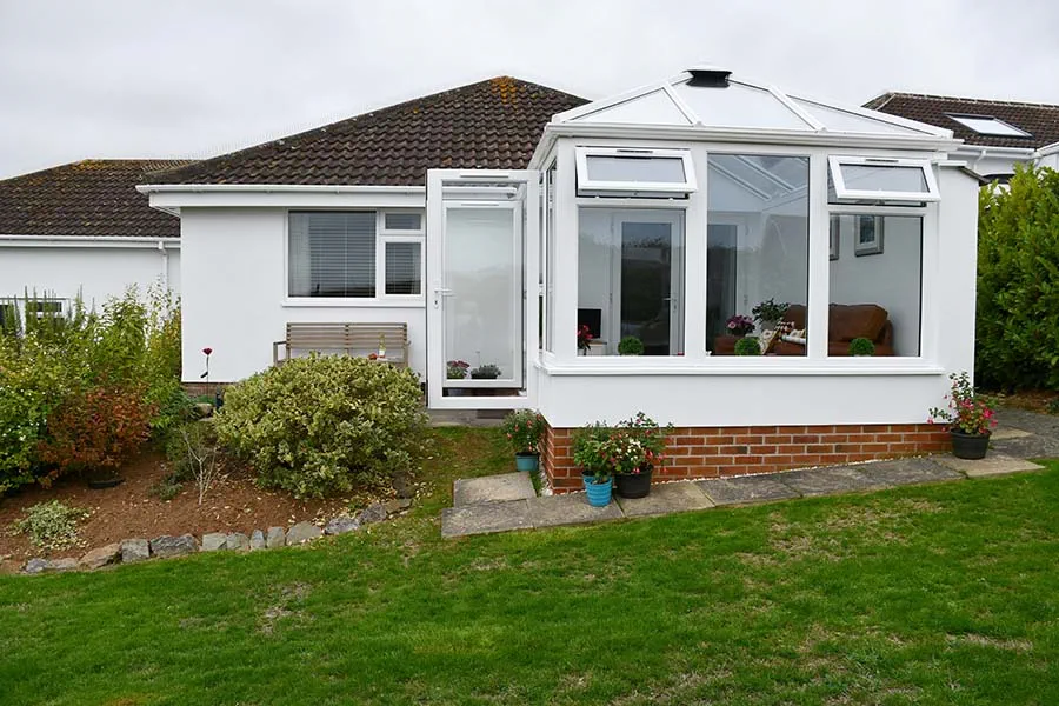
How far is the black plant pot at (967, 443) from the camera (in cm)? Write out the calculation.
Edge pixels: (950, 444), (989, 444)
Real size ≈ 33.1 cm
Size in the image = 989 - 950 = 39 px
Focal length ≈ 760 px
Distance from the camera = focal length × real size / size in the image = 760 × 33.1 / 39 = 645.0 cm
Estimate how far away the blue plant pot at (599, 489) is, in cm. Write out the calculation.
Edge pixels: (597, 477), (597, 507)
Real size ≈ 23.6 cm
Size in the image = 507 - 477 = 30 px
Distance from the camera = focal length × real size / size in the image = 760 × 23.6 / 30 = 597.9 cm
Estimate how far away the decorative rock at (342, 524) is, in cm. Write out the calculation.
Edge pixels: (323, 529), (359, 521)
Real size ≈ 30.1 cm
Size in the image = √((359 - 323)² + (529 - 521)²) = 37 px
Distance from the camera = focal length × real size / size in the image = 760 × 30.1 / 37 = 618.3 cm
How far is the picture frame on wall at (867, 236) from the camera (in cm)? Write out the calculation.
Edge pixels: (869, 215), (869, 255)
Real size ≈ 35.9 cm
Size in the image = 255 - 215 = 40 px
Distance from the camera = focal length × real size / size in the image = 760 × 35.9 / 40 = 682.1 cm
